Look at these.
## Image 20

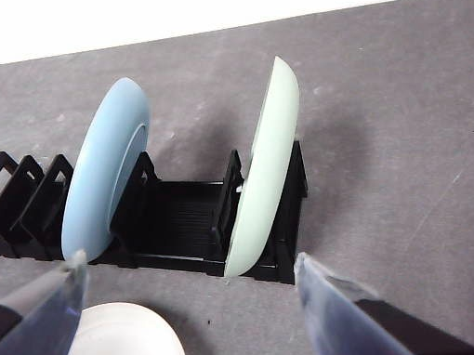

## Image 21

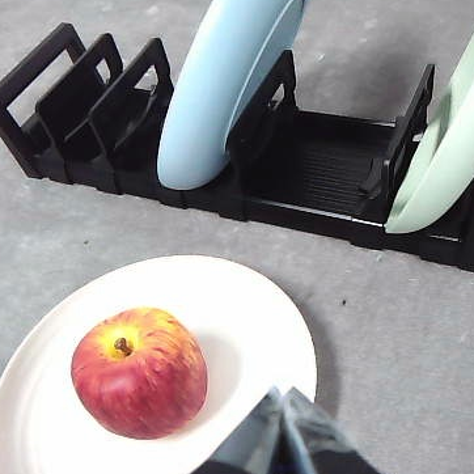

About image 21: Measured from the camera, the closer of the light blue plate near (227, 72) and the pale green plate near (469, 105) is the pale green plate.
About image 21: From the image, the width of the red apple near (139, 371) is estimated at 7.0 cm.
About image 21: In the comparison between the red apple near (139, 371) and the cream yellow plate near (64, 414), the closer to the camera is the red apple.
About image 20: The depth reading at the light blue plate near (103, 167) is 35.5 cm.
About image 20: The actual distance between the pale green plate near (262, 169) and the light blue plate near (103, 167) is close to 14.1 cm.
